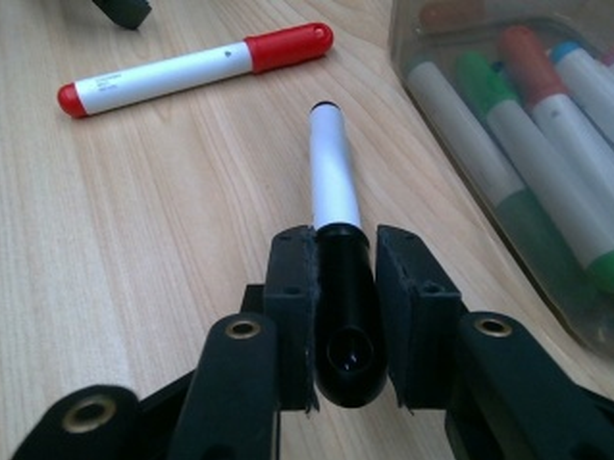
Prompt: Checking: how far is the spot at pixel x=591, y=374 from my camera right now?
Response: 6in

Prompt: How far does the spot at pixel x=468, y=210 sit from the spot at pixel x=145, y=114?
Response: 6in

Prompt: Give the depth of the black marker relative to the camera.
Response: 6in

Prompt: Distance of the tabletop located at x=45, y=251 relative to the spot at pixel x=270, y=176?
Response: 4in

